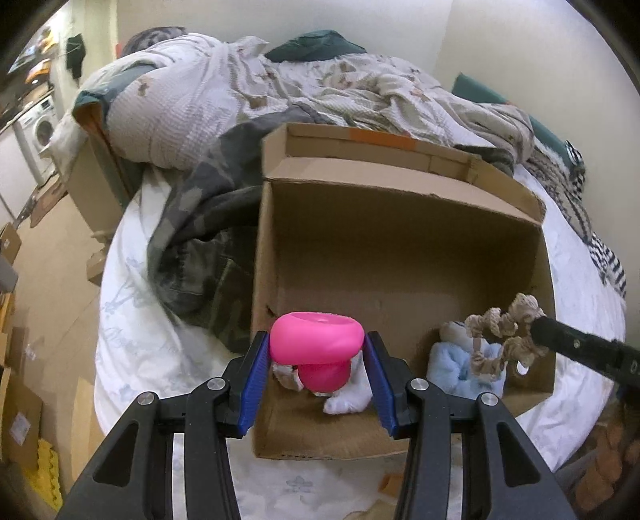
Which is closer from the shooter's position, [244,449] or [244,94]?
[244,449]

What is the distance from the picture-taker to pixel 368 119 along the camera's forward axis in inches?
16.68

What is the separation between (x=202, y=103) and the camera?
11.86 inches

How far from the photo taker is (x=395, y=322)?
24.6 cm

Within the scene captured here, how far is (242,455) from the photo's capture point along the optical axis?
171mm

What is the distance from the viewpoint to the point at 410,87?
0.388 metres

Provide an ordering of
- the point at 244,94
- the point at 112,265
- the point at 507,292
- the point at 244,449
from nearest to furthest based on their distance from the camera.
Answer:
the point at 244,449, the point at 507,292, the point at 112,265, the point at 244,94

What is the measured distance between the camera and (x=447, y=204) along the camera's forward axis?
0.176m

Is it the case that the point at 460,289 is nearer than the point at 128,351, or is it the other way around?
the point at 128,351

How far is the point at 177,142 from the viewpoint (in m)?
0.292

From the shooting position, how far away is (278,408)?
0.204 meters

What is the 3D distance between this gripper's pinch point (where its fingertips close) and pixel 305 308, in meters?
0.113

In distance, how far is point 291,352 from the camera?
102mm

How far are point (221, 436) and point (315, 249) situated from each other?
8.62 inches

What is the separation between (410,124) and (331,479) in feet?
1.762

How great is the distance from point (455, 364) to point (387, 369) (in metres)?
0.165

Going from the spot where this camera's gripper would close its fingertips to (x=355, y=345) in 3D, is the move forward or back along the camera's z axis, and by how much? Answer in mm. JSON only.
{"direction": "back", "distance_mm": 25}

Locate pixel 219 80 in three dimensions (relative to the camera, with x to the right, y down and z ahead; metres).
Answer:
(-0.210, -0.411, 0.378)

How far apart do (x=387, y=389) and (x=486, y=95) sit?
153.5 centimetres

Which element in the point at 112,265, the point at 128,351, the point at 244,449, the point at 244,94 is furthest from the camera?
the point at 244,94

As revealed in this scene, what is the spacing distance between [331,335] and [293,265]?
0.522 feet

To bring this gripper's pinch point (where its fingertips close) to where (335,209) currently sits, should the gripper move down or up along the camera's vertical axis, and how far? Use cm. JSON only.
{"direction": "up", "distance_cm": 8.6}

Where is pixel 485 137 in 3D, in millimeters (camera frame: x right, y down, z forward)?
(563, -449, 590)

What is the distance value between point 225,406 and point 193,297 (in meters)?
0.174

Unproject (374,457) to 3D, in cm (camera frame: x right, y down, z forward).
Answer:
(3.6, 11.7, 12.1)

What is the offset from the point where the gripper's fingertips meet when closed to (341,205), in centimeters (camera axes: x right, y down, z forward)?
(2.0, -8.8, 5.9)

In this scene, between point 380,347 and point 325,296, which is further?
point 325,296
